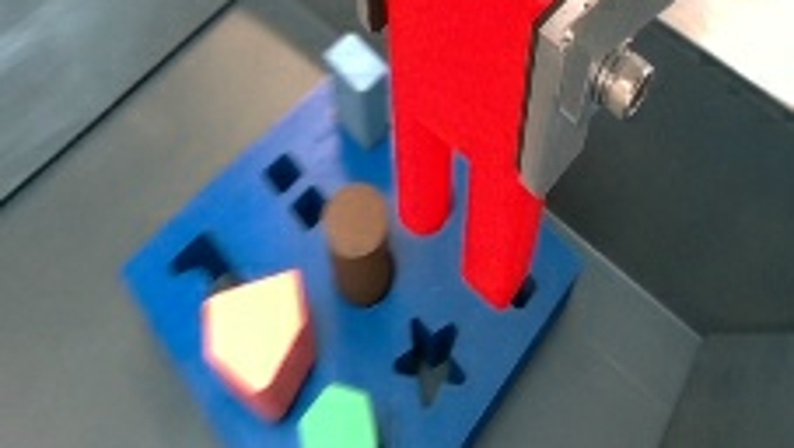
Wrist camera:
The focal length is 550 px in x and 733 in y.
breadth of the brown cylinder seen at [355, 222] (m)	0.03
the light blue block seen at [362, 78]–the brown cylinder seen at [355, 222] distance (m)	0.09
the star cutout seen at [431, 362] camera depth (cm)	39
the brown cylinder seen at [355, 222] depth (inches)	13
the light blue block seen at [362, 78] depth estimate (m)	0.38
